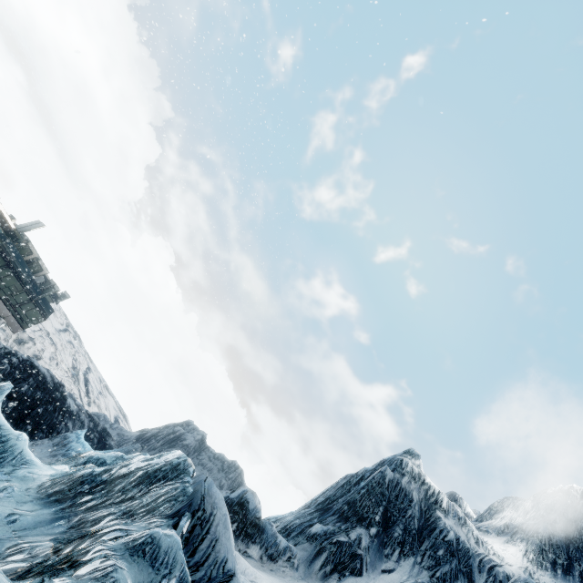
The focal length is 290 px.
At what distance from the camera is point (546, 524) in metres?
21.7

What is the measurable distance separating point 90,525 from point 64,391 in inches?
867

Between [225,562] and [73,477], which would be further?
[73,477]

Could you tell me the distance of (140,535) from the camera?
143 inches

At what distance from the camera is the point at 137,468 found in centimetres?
532

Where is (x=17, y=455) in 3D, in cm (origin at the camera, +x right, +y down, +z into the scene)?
(-469, 282, 499)

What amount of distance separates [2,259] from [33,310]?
17.1 ft

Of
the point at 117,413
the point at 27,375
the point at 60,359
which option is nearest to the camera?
the point at 27,375

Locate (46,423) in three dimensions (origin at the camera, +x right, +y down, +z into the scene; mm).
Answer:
(-15837, 8523, 18875)

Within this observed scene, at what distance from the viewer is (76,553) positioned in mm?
3318

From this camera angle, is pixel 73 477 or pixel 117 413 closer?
pixel 73 477

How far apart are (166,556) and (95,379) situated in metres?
62.6

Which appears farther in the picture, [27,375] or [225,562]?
[27,375]

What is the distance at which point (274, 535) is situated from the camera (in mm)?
14414

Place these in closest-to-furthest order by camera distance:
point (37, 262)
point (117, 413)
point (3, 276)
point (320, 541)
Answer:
point (320, 541) → point (3, 276) → point (37, 262) → point (117, 413)

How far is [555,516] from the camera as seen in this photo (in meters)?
22.3

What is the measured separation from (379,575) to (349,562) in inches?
62.9

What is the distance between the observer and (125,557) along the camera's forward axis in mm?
3340

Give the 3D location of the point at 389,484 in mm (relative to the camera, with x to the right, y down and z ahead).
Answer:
(6519, 12826, 19406)

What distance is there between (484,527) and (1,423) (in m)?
34.0

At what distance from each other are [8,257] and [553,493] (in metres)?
51.0

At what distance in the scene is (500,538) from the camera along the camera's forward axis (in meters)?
21.3

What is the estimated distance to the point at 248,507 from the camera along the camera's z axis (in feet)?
47.6
